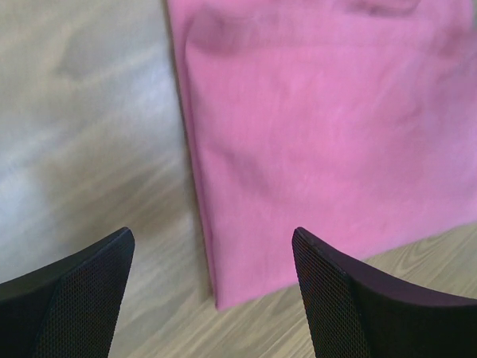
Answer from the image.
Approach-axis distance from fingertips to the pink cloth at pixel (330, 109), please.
112 mm
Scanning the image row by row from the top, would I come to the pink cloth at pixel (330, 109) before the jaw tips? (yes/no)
yes
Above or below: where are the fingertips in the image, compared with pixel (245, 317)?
above
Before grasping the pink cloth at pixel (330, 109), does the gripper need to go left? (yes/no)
no
